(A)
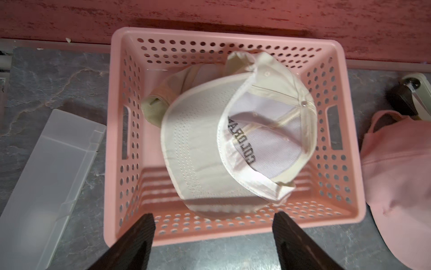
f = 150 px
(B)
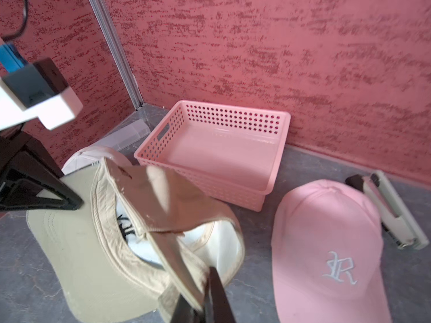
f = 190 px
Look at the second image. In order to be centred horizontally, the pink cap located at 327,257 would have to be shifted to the left.
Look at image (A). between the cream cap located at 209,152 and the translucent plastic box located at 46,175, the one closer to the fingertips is the cream cap.
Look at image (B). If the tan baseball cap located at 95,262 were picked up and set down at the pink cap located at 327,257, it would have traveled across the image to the right.
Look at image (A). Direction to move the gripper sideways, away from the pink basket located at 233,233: left.
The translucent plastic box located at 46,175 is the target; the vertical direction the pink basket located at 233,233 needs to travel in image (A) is up.
